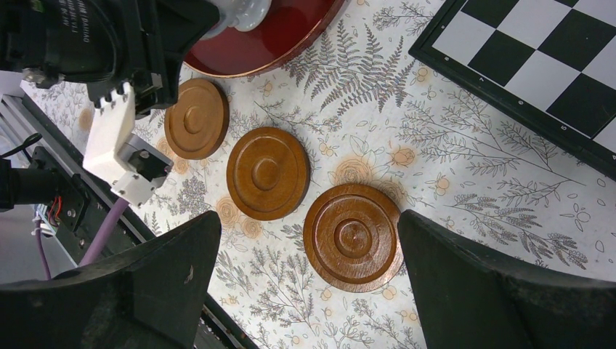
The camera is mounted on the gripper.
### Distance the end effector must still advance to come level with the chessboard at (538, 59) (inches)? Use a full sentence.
The along-axis distance from the fingertips to the chessboard at (538, 59) works out to 5.8 inches.

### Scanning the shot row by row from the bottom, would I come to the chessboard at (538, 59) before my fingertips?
No.

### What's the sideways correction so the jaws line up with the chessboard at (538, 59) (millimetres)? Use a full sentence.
To be in line with the chessboard at (538, 59), the fingertips should slide 180 millimetres right.

